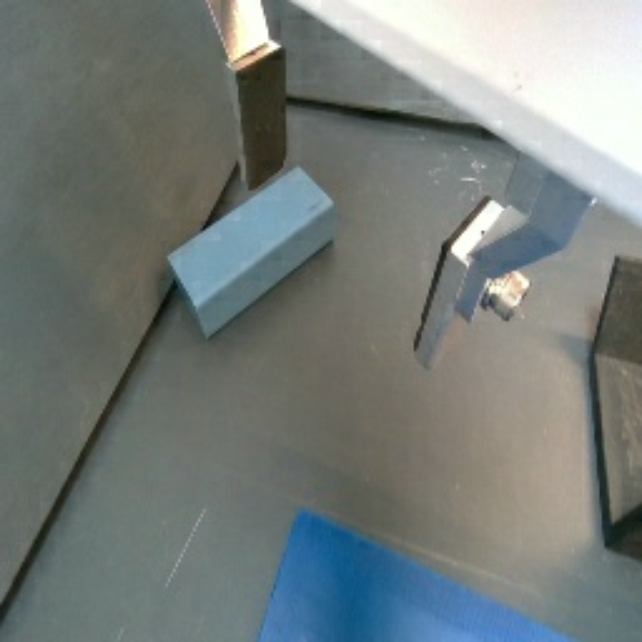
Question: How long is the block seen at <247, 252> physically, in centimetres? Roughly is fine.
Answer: Around 10 cm

